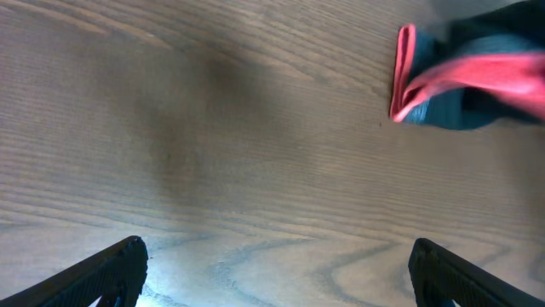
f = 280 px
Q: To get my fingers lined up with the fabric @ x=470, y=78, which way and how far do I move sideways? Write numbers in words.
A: twenty-two centimetres to the right
